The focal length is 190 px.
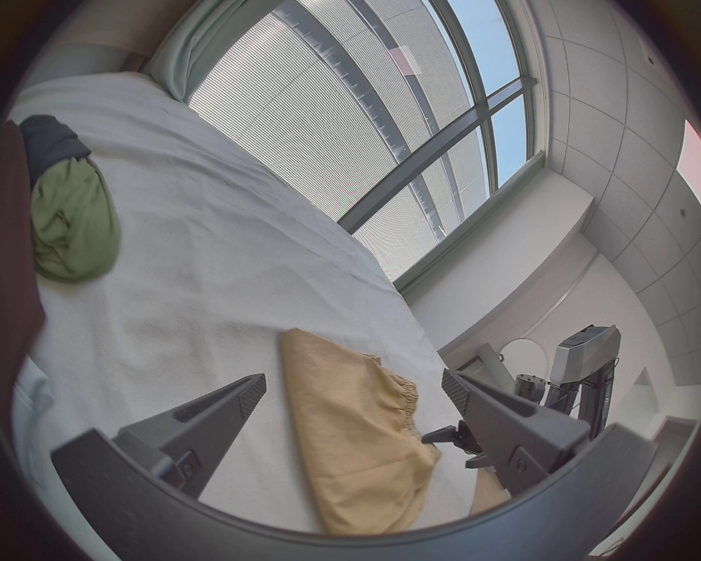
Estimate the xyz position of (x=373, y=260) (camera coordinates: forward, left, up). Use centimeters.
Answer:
(141.7, -17.8, 15.2)

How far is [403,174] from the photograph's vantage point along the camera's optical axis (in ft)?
4.147

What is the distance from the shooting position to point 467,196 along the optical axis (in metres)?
1.660

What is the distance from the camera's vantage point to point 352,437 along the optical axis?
6.19 inches

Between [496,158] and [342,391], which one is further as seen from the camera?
[496,158]

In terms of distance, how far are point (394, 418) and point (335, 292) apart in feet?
1.014

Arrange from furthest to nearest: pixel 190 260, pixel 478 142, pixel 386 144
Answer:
1. pixel 478 142
2. pixel 386 144
3. pixel 190 260

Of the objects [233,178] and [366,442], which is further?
[233,178]

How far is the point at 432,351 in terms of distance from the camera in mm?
878

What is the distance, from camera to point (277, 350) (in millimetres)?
215

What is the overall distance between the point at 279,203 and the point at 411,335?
722 millimetres

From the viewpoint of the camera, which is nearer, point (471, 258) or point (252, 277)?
point (252, 277)

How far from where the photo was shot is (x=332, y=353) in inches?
9.43

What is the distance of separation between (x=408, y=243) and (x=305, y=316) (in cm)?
169.1

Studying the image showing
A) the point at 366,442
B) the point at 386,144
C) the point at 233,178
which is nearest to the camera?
the point at 366,442

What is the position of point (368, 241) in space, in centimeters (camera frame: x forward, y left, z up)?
(161.8, -16.3, 34.3)

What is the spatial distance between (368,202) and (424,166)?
1.646 feet

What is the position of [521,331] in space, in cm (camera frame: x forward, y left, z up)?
(183.0, -216.3, -63.1)

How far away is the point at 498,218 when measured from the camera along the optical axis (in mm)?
1738

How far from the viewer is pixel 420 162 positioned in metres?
1.211

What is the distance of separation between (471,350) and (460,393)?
2.640 metres

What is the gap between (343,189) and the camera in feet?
4.240

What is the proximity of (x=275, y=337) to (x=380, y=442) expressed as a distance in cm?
17.5
